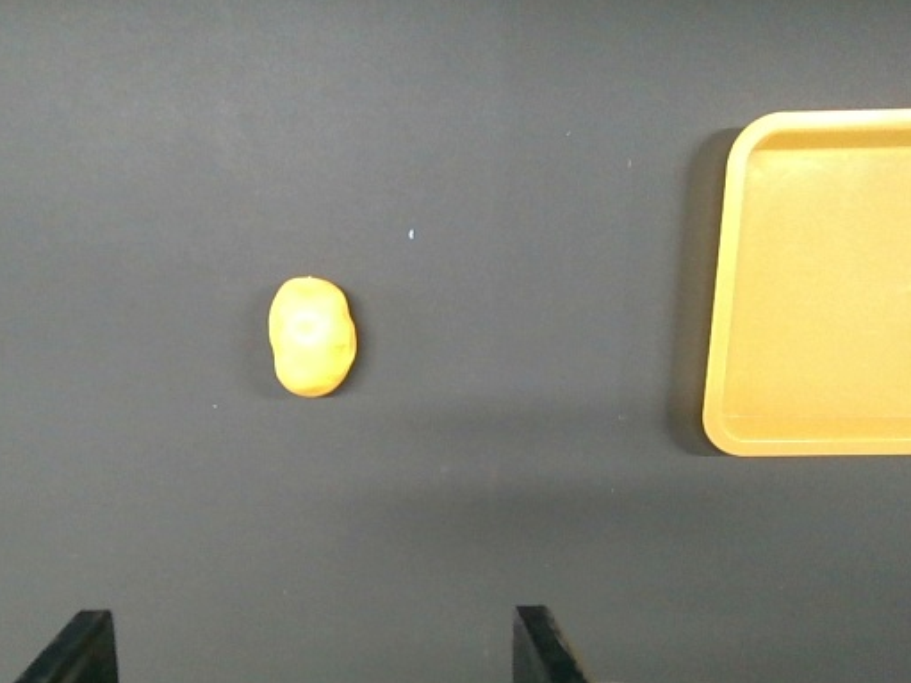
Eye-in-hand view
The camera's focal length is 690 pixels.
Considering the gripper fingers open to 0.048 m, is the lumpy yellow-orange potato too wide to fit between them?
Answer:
yes
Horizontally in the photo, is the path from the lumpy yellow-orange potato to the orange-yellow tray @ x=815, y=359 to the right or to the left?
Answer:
right
